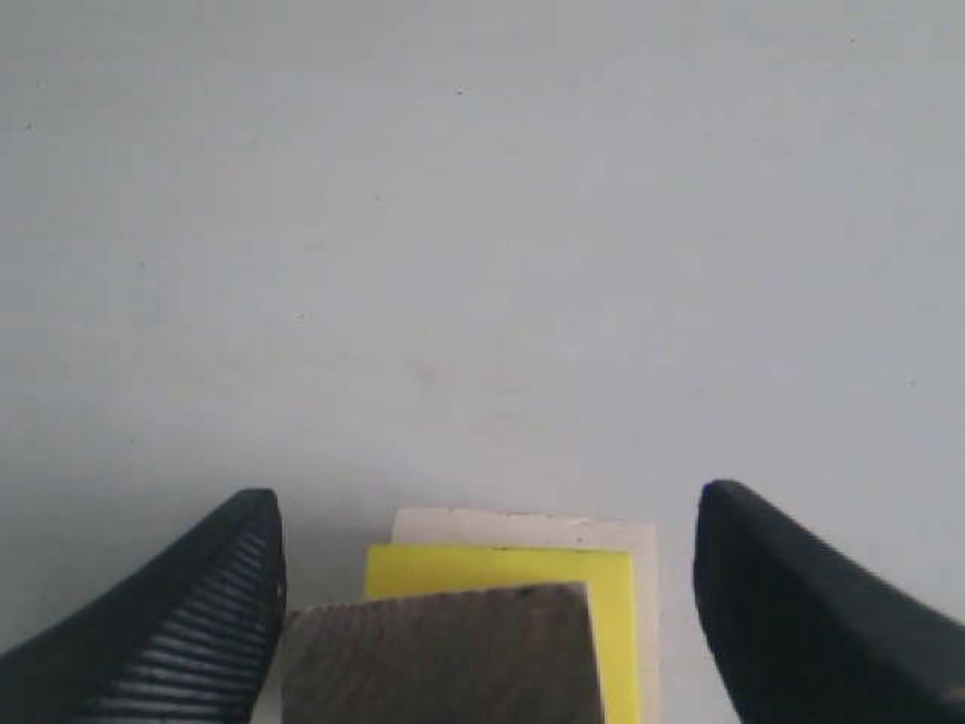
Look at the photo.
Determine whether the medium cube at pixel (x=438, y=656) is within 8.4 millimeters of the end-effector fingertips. no
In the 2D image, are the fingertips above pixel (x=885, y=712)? yes
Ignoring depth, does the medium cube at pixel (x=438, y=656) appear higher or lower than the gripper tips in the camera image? lower
